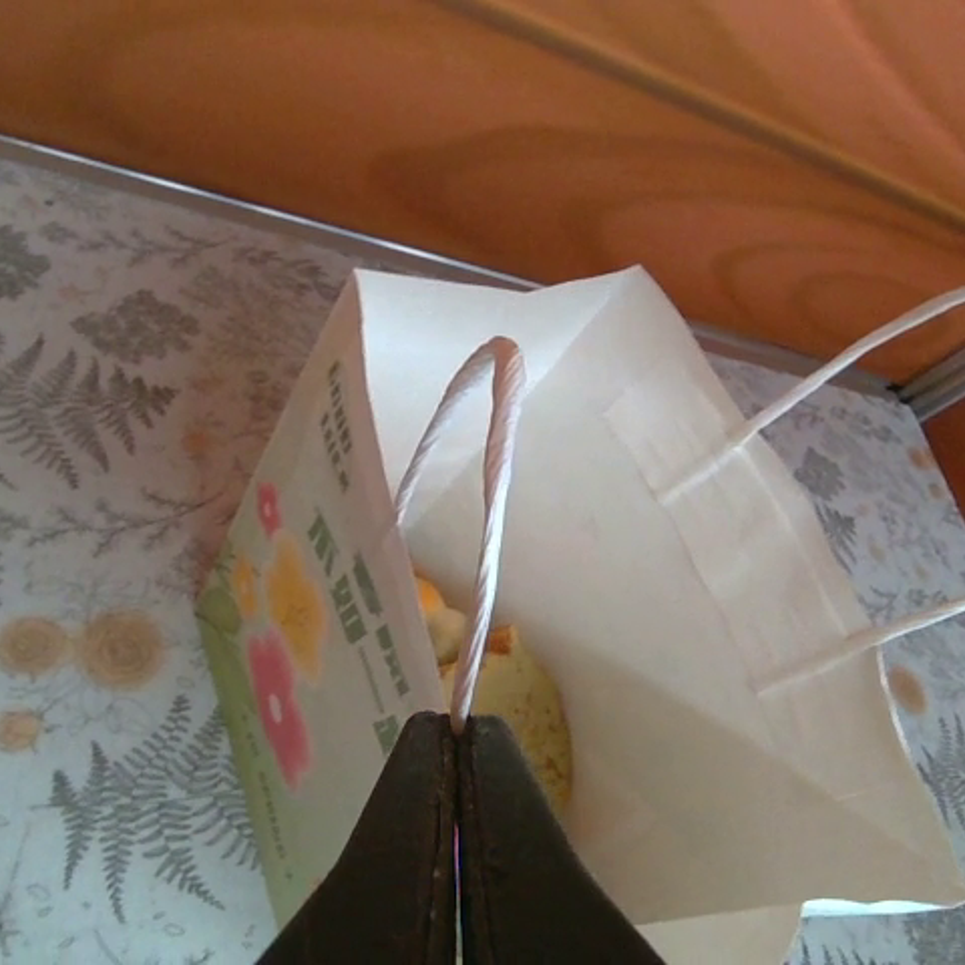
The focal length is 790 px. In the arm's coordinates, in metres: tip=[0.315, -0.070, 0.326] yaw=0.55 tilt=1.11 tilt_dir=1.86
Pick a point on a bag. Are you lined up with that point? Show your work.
Bag: pixel (523, 708)
Where the gripper would land if lowered straight down: (112, 926)
Gap right in the picture ≈ 0.145 m
Gap up in the picture ≈ 0.085 m
Picture right, in the arm's axes = (cos(yaw), sin(yaw)) = (cos(0.55), sin(0.55)) = (0.853, 0.523)
Picture up, in the arm's axes = (-sin(yaw), cos(yaw)) = (-0.523, 0.853)
Move = gap right × picture right + gap up × picture up = 0.145 × (0.853, 0.523) + 0.085 × (-0.523, 0.853) = (0.079, 0.148) m
Target = tip + move = (0.315, -0.070) + (0.079, 0.148) = (0.394, 0.078) m
Length of the move = √(0.079² + 0.148²) = 0.168 m
Lined up (within 0.02 m)? 0.168 ≥ 0.02, so no
